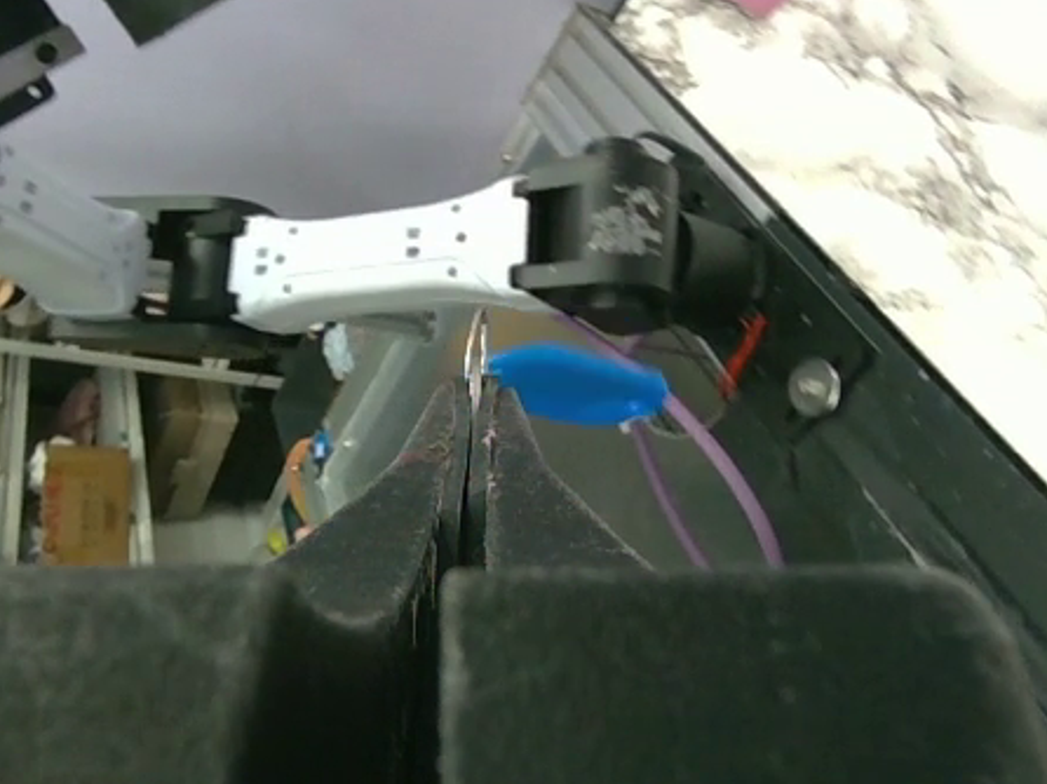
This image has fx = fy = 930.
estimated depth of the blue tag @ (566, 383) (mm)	160
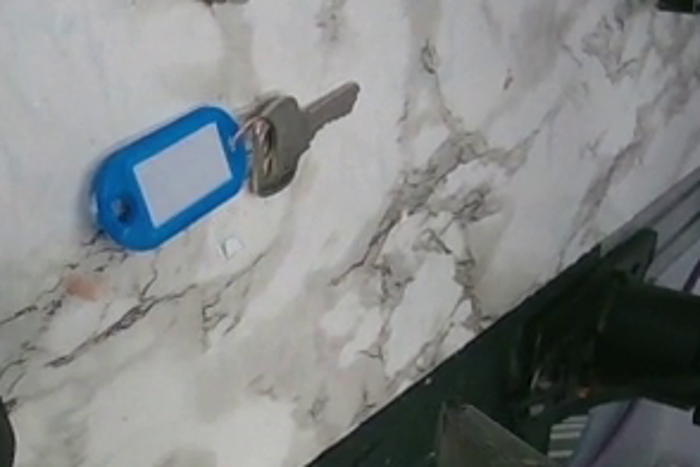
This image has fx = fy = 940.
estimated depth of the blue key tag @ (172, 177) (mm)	208
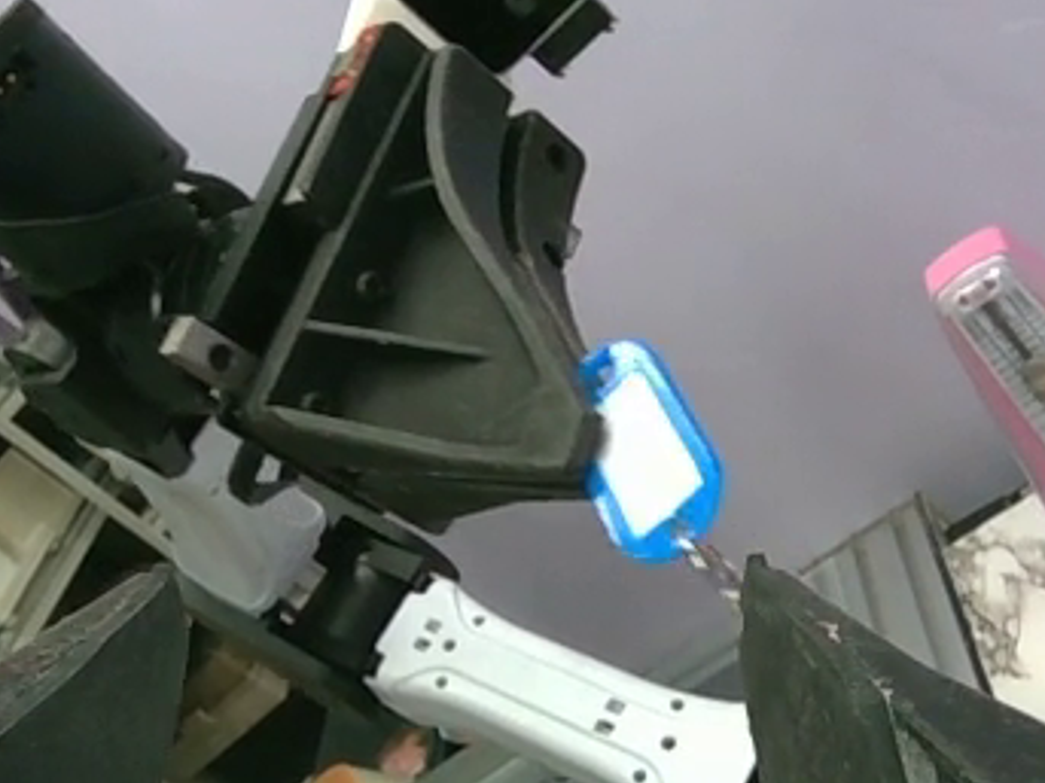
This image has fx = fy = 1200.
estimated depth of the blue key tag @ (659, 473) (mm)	193
